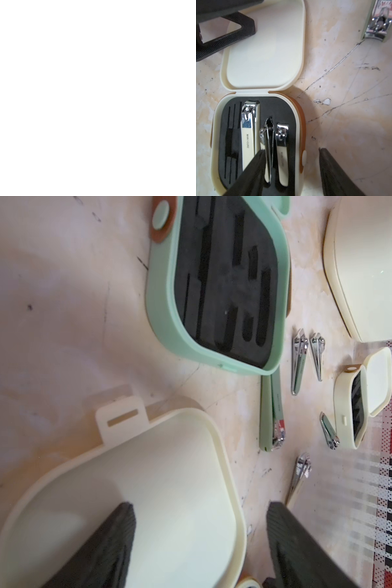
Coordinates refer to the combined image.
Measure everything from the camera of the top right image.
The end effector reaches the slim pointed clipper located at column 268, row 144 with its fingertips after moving 20 millimetres to the left, 3 millimetres up and 12 millimetres forward.
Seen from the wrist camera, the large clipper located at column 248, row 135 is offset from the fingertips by 41 millimetres to the left.
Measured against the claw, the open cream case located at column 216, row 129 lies left.
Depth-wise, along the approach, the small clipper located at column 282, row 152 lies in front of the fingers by 6 millimetres.
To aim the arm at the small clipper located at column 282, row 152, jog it 7 millimetres to the left and 1 millimetre up.
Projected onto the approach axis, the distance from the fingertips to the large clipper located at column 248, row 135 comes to 19 millimetres.
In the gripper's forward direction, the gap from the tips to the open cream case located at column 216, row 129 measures 36 millimetres.
